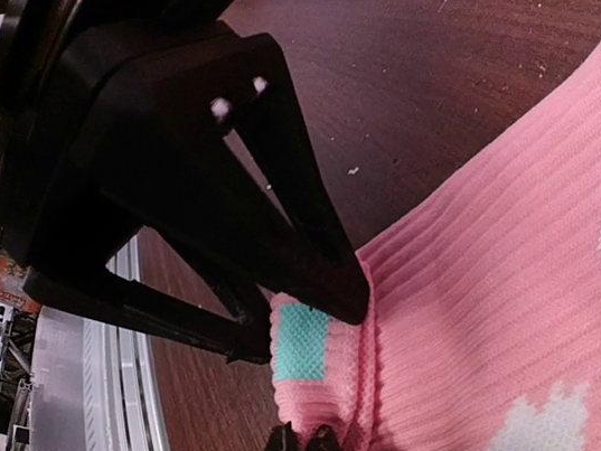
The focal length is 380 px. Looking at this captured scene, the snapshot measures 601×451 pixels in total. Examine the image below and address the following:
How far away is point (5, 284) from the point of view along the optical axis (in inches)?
25.48

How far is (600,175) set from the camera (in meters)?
0.07

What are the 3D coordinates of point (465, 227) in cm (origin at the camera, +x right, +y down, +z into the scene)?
(4.2, 0.0, 9.0)

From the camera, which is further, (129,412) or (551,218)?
(129,412)

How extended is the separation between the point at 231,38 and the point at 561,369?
0.10 metres

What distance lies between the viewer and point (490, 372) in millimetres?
71

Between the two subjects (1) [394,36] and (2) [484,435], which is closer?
(2) [484,435]

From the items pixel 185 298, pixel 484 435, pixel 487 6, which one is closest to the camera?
pixel 484 435

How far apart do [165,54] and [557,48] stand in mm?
110

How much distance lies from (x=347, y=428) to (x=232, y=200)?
0.06m

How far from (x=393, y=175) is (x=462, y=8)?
0.08 metres

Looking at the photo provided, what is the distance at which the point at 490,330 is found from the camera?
75mm

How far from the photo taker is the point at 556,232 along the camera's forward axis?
7.2 centimetres

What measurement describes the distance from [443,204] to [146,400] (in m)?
0.19

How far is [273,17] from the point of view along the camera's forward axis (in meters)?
0.28

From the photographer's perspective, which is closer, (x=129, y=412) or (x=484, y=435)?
(x=484, y=435)

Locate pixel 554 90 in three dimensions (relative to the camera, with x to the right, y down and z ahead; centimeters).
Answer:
(7.3, -4.0, 8.8)

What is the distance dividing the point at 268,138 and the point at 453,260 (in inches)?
2.26

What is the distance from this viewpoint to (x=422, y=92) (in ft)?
0.42

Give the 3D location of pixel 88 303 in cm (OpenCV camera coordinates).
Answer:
(-5.6, 2.0, 8.8)

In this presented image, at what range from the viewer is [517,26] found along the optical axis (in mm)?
104

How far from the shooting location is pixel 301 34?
0.728 feet

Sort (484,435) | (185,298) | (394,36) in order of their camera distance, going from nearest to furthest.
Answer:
(484,435)
(394,36)
(185,298)
